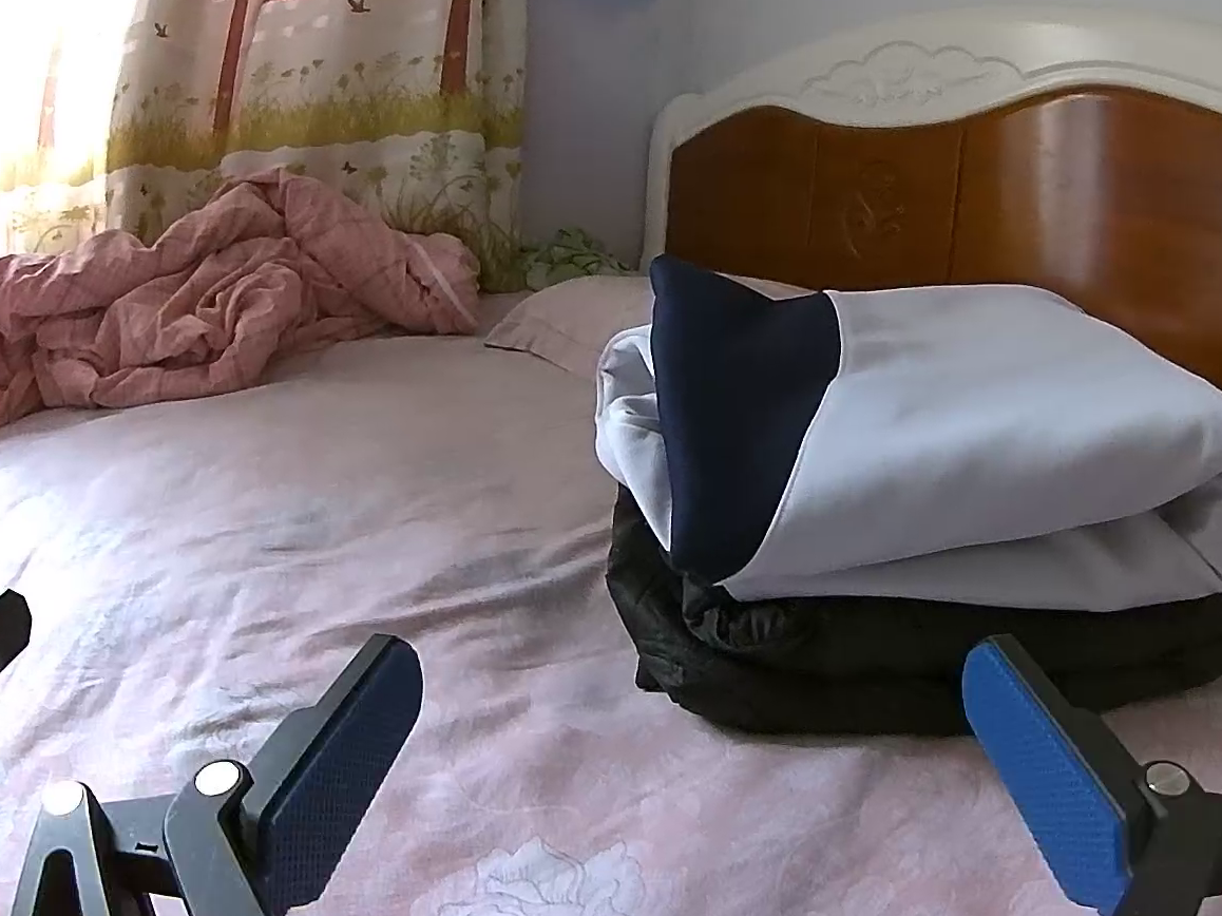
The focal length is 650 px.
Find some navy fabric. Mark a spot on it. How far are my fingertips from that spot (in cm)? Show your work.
Where the fingertips would meet: pixel (695, 627), depth: about 12.9 cm
Navy fabric: pixel (745, 365), depth: about 26.0 cm
Ahead = object depth - fingertip depth = 26.0 - 12.9 = 13.1 cm
Right of the fingertips: about 2.1 cm
Down from the fingertips: about -7.0 cm
Straight-line distance = sqrt(ahead^2 + right^2 + down^2) = sqrt(13.1^2 + 2.1^2 + (-7.0)^2) = 15.0 cm
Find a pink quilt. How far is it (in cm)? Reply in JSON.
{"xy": [282, 265], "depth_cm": 71.3}
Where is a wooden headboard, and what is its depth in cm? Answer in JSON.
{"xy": [1220, 194], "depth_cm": 45.7}
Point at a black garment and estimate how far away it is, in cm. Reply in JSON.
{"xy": [798, 665], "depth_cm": 22.5}
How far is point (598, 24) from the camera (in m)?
1.259
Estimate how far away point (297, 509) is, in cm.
39.9
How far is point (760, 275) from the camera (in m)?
1.141
